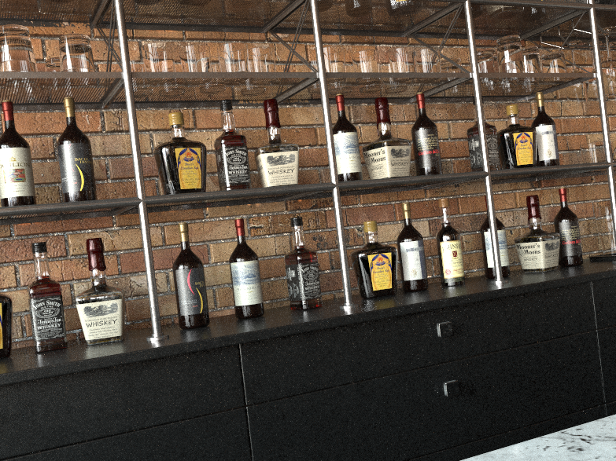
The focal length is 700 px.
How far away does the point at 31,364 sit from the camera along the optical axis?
155 cm

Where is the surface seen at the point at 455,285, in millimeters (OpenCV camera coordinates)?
(493, 185, 2342)

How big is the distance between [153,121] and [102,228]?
367 mm

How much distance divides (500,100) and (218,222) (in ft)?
4.21

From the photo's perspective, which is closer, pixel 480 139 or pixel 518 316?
pixel 518 316

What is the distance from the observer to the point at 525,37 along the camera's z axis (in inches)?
111

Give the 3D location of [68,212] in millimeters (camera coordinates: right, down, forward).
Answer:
(-680, -51, 1978)

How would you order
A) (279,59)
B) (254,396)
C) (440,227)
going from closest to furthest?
(254,396) < (279,59) < (440,227)

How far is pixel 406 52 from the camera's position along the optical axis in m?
2.22

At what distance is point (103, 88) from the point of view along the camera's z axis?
2.11m

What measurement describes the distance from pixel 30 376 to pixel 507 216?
1.92 m

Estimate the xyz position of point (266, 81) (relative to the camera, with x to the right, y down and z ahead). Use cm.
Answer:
(-12, -44, 207)

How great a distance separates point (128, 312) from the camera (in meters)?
2.09

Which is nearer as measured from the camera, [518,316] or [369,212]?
[518,316]

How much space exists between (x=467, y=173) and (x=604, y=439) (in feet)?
5.53

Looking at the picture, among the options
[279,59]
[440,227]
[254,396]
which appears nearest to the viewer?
[254,396]

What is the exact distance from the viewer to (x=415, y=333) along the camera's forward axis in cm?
196

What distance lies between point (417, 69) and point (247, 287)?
919 mm

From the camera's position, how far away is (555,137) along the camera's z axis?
2597 mm

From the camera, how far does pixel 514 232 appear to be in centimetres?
278

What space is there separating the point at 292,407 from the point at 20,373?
0.67m

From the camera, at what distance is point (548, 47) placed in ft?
9.62

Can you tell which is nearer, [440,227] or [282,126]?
[282,126]
